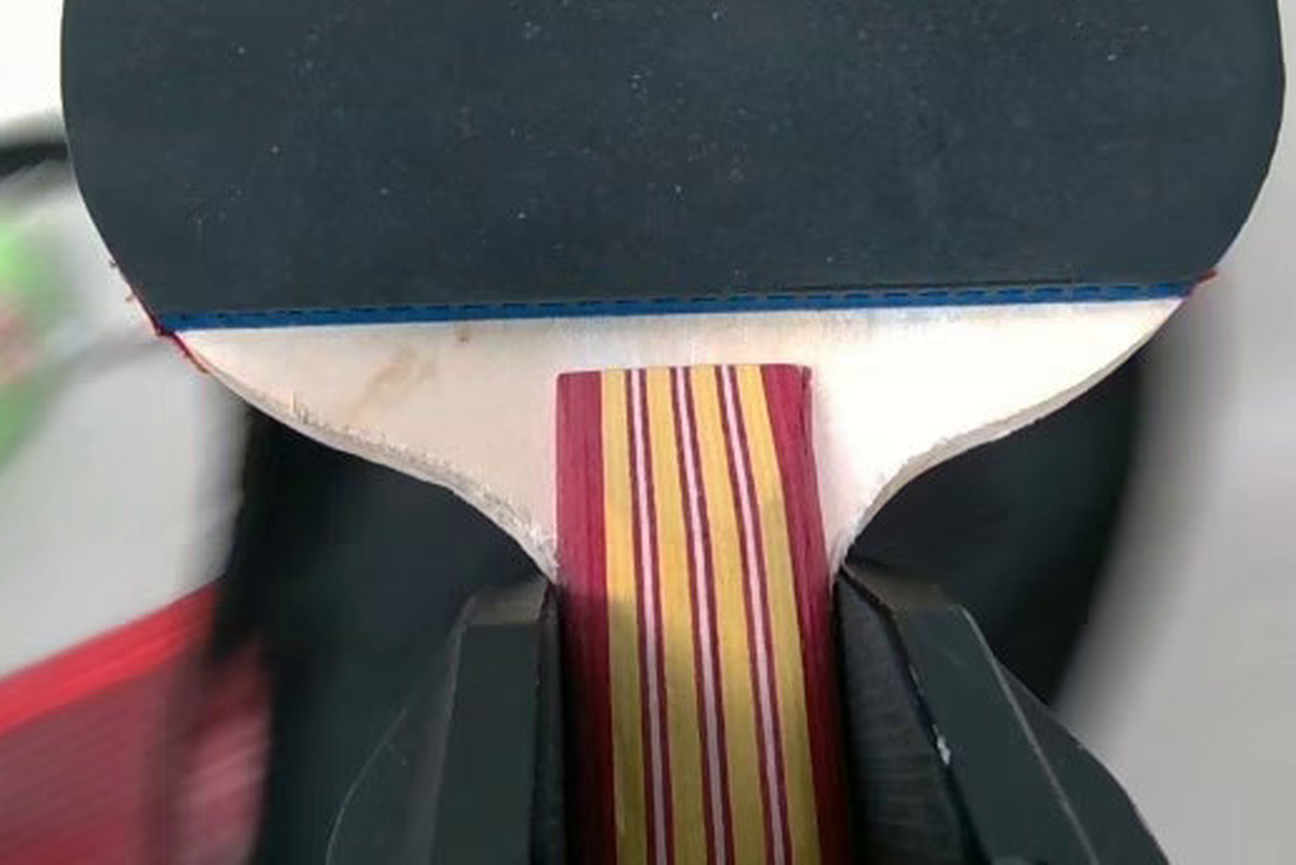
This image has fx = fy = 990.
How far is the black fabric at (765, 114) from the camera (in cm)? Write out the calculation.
Real size ≈ 13.2 cm
Edge pixels: (66, 114), (1277, 114)
Apparent size = 1277 − 66 = 1211 px
Depth = focal length × real size ÷ apparent size = 990 × 13.2 ÷ 1211 = 10.8 cm
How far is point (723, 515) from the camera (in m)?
0.087
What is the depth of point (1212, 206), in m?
0.103
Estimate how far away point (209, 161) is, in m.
0.107
